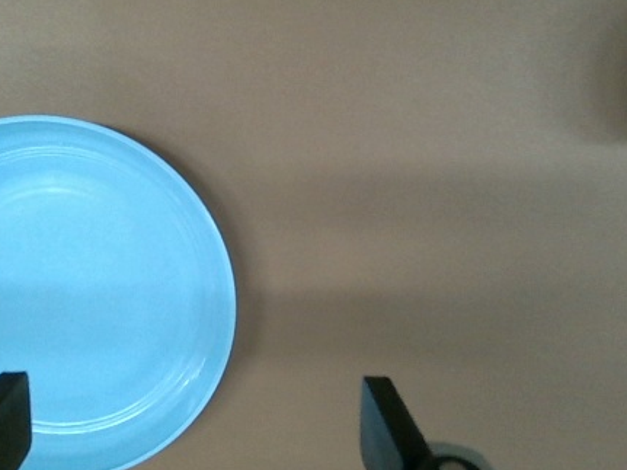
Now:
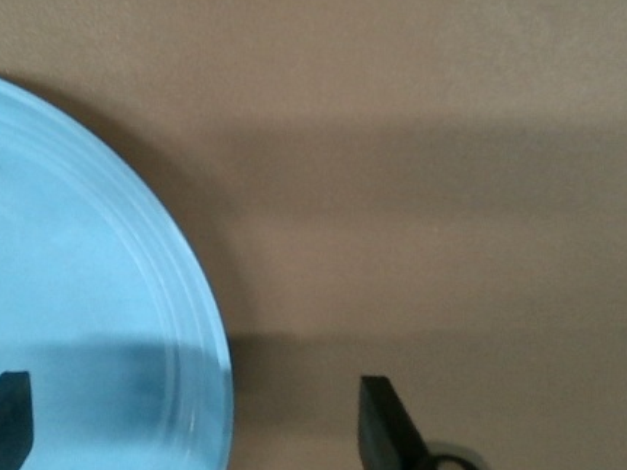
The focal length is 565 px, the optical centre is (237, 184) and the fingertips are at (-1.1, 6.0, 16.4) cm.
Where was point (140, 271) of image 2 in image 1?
[187, 246]
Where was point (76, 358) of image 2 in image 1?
[144, 293]
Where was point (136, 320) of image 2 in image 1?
[182, 275]
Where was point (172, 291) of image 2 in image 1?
[205, 259]
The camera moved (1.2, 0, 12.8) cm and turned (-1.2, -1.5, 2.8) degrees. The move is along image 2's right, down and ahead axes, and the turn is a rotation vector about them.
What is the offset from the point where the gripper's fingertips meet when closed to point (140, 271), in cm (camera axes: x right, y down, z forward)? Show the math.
Same point in image 1: (187, 246)
Lens distortion: small
With the camera's turn undone = (187, 246) rotated by (1.2, 1.5, -2.8) degrees = (205, 236)
Parallax in x = 205 − 140 = 65 px
Pixels from centre = 205 − 237 = -32 px
Depth = (focal length × move right − pixels from centre × move ahead) / parallax = (565 × 1.2 − (-32) × 12.8) / 65 = (678 − (-409.6)) / 65 = 1087.6 / 65 = 16.7 cm
Right of the camera = (x − centre x) × depth / focal length = (140 − 237) × 16.7 / 565 = -2.9 cm
Down from the camera = (y − centre y) × depth / focal length = (271 − 184) × 16.7 / 565 = 2.6 cm
From the fingertips = (right, down, depth) − fingertips = (-2.9, 2.6, 16.7) − (-1.1, 6.0, 16.4) = (-1.8, -3.4, 0.3) cm
Would the fingertips close on that exact spot? no
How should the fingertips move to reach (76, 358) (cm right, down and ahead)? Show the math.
Same point in image 1: (144, 293)
Lens distortion: small
With the camera's turn undone = (144, 293) rotated by (1.2, 1.5, -2.8) degrees = (165, 284)
Parallax in x = 165 − 76 = 89 px
Pixels from centre = 165 − 237 = -72 px
Depth = (focal length × move right − pixels from centre × move ahead) / parallax = (565 × 1.2 − (-72) × 12.8) / 89 = (678 − (-921.6)) / 89 = 1599.6 / 89 = 18.0 cm
Right of the camera = (x − centre x) × depth / focal length = (76 − 237) × 18.0 / 565 = -5.1 cm
Down from the camera = (y − centre y) × depth / focal length = (358 − 184) × 18.0 / 565 = 5.5 cm
From the fingertips = (right, down, depth) − fingertips = (-5.1, 5.5, 18.0) − (-1.1, 6.0, 16.4) = (-4.0, -0.5, 1.6) cm
Would the fingertips close on that exact spot? no
